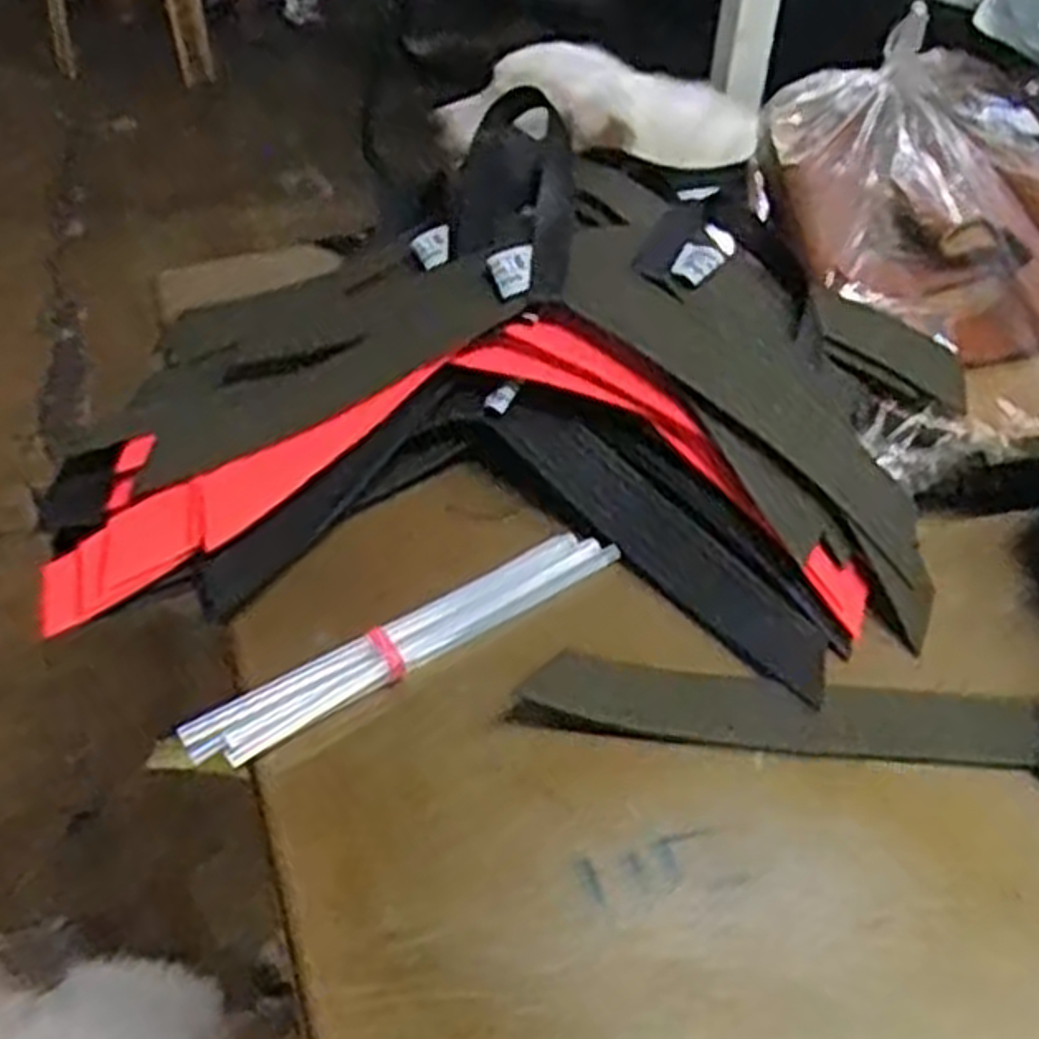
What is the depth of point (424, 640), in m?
0.45
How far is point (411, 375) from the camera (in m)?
0.47
